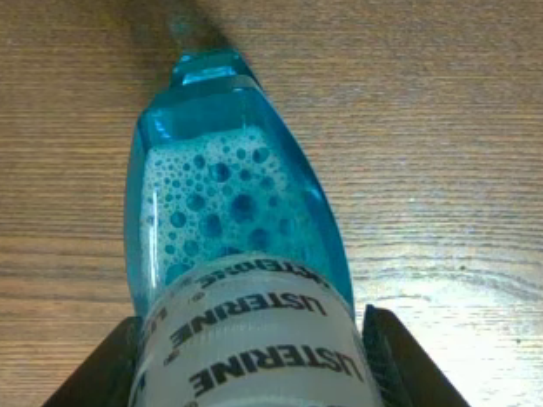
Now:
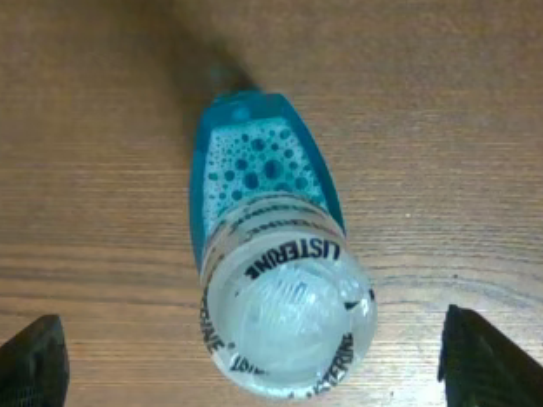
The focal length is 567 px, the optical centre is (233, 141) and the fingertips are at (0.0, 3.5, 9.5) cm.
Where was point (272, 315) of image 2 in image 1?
out of view
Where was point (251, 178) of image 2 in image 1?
[211, 222]
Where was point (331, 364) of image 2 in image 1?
out of view
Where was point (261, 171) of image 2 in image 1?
[226, 211]
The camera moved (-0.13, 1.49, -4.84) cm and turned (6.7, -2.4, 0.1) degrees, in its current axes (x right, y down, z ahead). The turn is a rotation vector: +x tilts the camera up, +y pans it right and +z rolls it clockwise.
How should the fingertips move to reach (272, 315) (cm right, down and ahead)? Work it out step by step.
Match in image 1: out of view, so can't triangulate
Depth: about 9.8 cm
Right of the camera = (x - centre x) * depth / focal length = (272 - 233) * 9.8 / 567 = 0.7 cm
Down from the camera = (y - centre y) * depth / focal length = (315 - 141) * 9.8 / 567 = 3.0 cm
Offset = (right, down, depth) - fingertips = (0.7, 3.0, 9.8) - (0.0, 3.5, 9.5) = (0.7, -0.5, 0.3) cm
Between the fingers? yes
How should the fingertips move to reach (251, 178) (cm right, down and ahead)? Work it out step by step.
Match in image 1: (211, 222)
Lens distortion: small
Corrected for the turn = (211, 222) rotated by (-6.7, 2.4, -0.1) degrees = (235, 291)
Shift in y = 291 - 178 = 113 px
Pixels from centre = 291 - 141 = 150 px
Depth = (focal length * move down - pixels from centre * move ahead) / shift = (567 * 1.49 - 150 * (-4.84)) / 113 = (844.83 - (-726)) / 113 = 1570.83 / 113 = 13.9 cm
Right of the camera = (x - centre x) * depth / focal length = (251 - 233) * 13.9 / 567 = 0.4 cm
Down from the camera = (y - centre y) * depth / focal length = (178 - 141) * 13.9 / 567 = 0.9 cm
Offset = (right, down, depth) - fingertips = (0.4, 0.9, 13.9) - (0.0, 3.5, 9.5) = (0.4, -2.6, 4.4) cm
Between the fingers? no
